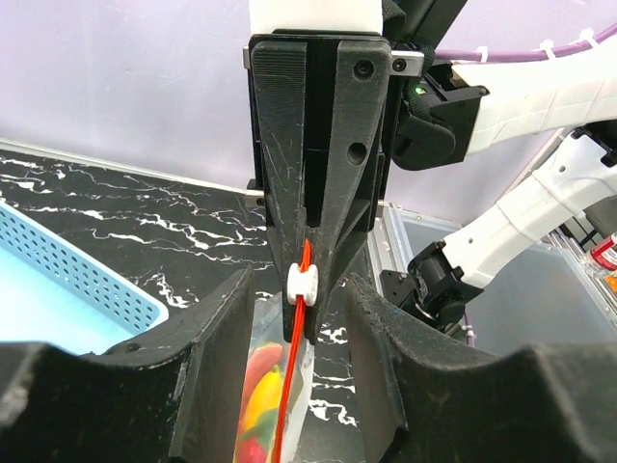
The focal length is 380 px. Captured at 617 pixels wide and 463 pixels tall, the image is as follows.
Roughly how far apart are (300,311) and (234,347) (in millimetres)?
44

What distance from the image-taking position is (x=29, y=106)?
2.022ft

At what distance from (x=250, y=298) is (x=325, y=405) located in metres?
0.36

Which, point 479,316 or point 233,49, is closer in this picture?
point 233,49

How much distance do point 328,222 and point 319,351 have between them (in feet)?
1.24

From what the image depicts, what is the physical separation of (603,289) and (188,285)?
856 millimetres

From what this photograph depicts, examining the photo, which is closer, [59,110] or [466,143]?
[466,143]

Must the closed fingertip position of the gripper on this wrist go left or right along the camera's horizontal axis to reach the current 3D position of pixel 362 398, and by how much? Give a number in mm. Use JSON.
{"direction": "right", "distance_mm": 18}

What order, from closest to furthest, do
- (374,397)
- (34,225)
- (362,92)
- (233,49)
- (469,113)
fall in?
(374,397) < (362,92) < (469,113) < (34,225) < (233,49)

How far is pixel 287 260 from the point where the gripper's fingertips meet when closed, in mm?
11

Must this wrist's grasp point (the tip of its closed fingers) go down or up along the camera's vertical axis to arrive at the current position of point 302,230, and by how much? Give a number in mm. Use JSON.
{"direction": "up", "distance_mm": 21}

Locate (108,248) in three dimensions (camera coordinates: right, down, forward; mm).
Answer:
(-265, 20, 516)

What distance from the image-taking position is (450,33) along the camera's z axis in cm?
56.3

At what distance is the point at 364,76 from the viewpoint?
0.15 metres

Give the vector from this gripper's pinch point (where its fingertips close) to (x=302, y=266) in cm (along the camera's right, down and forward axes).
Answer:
(0.2, -0.6, 0.4)

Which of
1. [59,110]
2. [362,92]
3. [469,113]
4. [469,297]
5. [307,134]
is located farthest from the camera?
[59,110]

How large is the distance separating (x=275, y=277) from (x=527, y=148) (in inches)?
21.06

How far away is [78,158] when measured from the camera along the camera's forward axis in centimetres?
62.5

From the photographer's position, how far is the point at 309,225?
0.596 ft

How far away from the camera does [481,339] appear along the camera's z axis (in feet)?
1.97

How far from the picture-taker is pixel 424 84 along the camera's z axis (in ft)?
0.88

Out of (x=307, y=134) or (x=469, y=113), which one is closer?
(x=307, y=134)

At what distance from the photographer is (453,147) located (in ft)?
0.91

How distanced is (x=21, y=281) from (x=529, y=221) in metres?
0.59

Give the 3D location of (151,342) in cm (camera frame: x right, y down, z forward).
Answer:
(-3.1, 2.3, 7.9)

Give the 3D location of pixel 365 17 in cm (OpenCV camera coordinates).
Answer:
(2.6, -8.9, 15.4)

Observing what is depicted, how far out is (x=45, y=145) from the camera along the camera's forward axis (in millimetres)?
659
